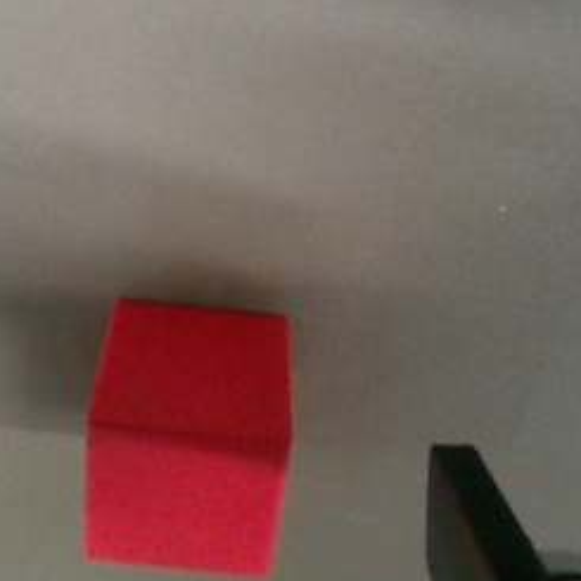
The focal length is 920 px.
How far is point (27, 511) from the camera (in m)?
0.202
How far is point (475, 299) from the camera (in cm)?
17.3
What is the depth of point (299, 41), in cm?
15.4
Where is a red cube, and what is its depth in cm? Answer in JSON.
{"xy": [190, 418], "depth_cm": 14.8}
